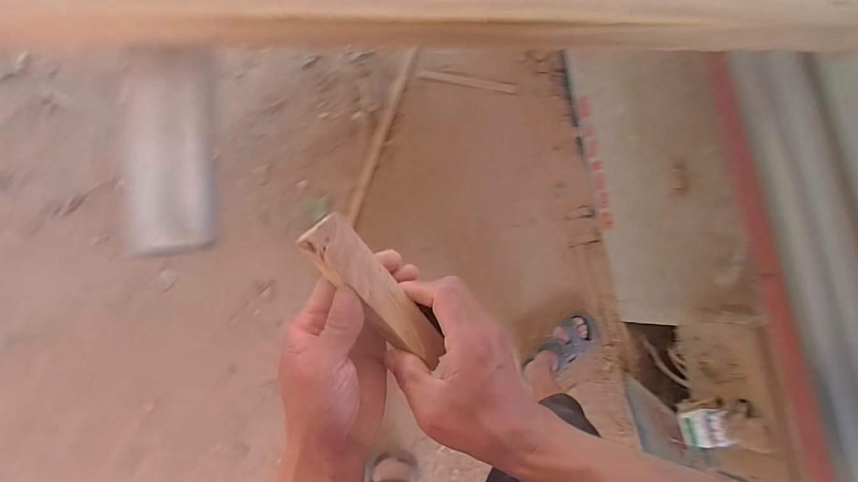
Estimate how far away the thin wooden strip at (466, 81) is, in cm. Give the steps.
Opposite edges: (418, 72), (516, 89)
Actual span ≈ 33.9 cm
Apparent span = √((516 − 418)² + (89 − 72)²) = 99 px
Focal length ≈ 410 px
Depth = focal length × actual span / apparent span = 410 × 33.9 / 99 = 140.4 cm
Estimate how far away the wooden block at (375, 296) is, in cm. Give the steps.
Opposite edges: (312, 226), (438, 363)
Actual span ≈ 14.0 cm
Apparent span = √((438 − 312)² + (363 − 226)²) = 186 px
Depth = focal length × actual span / apparent span = 410 × 14.0 / 186 = 30.9 cm
